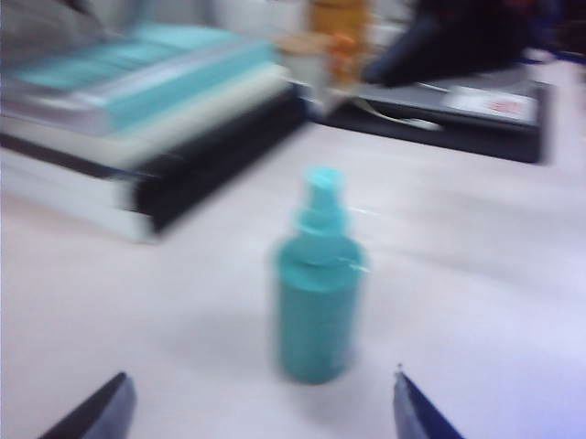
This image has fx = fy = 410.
1. Compute the depth of the sprayer in camera coordinates.
7.0 inches.
2. Let's figure out how wide the sprayer is.
1.5 inches.
